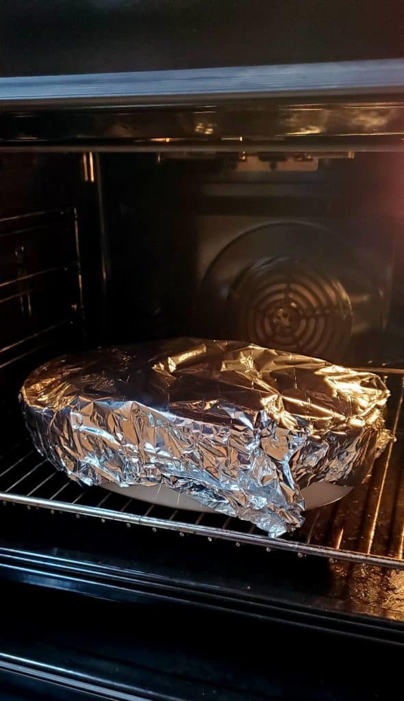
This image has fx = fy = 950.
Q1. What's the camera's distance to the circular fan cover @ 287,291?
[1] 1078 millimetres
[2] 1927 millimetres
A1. [1]

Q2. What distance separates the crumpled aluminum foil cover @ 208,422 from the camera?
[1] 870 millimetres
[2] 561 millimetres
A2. [1]

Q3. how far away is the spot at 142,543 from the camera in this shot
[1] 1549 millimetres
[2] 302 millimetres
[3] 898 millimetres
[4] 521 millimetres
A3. [3]

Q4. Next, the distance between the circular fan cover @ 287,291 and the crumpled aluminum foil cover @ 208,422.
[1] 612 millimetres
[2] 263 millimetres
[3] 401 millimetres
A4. [2]

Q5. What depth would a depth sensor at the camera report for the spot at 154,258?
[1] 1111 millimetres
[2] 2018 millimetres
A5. [1]

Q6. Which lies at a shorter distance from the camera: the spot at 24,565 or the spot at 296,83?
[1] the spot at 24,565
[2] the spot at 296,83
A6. [2]

